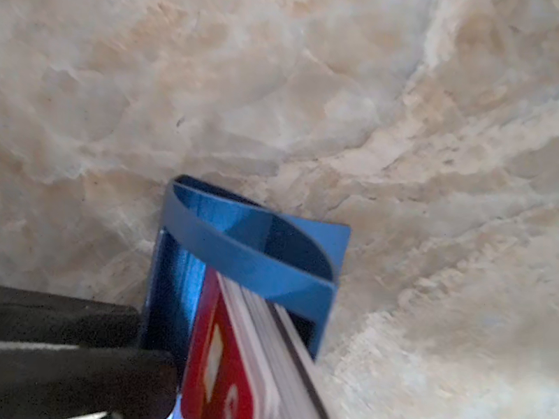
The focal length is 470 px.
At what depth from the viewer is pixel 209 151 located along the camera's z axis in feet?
0.392

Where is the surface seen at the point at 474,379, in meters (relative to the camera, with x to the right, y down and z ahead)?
(0.049, 0.041, 0.119)

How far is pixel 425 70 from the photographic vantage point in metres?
0.110

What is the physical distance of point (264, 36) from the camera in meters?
0.113

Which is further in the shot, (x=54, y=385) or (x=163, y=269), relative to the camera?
(x=163, y=269)

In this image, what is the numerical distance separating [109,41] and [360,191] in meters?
0.072

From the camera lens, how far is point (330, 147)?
11.5 cm

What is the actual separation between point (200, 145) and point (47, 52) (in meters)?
0.046

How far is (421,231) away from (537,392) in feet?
0.158

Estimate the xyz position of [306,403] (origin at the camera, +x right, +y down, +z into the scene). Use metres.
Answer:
(0.003, 0.023, 0.060)

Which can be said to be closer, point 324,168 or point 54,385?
point 54,385

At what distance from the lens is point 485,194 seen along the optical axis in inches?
4.41

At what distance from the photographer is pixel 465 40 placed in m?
0.108

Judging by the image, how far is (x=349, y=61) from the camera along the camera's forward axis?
11.2 cm

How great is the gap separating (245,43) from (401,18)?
0.120 feet

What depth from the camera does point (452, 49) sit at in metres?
0.108

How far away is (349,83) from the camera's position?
0.112m

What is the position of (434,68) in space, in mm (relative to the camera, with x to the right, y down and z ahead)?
(36, -30, 109)

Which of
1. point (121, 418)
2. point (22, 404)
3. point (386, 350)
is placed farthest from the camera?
point (386, 350)

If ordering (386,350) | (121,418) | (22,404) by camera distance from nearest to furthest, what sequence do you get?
1. (22,404)
2. (121,418)
3. (386,350)

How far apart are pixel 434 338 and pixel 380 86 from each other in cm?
6.0
